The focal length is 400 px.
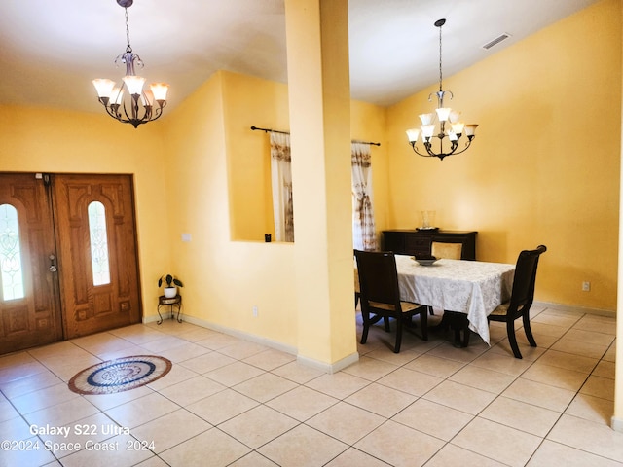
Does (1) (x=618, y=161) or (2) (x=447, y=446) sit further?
(1) (x=618, y=161)

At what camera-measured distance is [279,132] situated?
4910 mm

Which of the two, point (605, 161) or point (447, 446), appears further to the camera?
point (605, 161)

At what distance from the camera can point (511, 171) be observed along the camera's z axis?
5.27 m

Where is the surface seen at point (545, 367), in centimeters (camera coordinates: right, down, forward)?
(195, 112, 335)

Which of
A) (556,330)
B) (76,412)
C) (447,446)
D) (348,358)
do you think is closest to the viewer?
(447,446)

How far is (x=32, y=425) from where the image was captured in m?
2.76

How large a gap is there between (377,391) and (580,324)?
2853 millimetres

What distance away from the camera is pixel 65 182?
4613mm

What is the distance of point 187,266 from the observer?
519cm

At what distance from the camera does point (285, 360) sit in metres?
3.73

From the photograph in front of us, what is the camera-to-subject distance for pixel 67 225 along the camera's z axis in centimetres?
465

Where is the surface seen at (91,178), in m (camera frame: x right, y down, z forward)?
(-2.63, -0.66, 4.81)

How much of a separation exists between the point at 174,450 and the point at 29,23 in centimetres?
330

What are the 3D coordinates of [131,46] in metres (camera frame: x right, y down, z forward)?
(-1.63, -1.70, 3.65)

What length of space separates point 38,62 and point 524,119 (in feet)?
17.7

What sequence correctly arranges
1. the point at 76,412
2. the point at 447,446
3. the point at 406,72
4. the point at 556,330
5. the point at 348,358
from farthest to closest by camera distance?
the point at 406,72, the point at 556,330, the point at 348,358, the point at 76,412, the point at 447,446

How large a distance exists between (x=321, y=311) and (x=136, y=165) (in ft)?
10.6

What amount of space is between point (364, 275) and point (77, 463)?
2.67m

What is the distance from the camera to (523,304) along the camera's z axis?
12.2ft

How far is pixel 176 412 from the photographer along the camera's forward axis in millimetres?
2871

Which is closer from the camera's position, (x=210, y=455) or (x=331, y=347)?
(x=210, y=455)

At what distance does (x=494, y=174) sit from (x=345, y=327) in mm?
3329
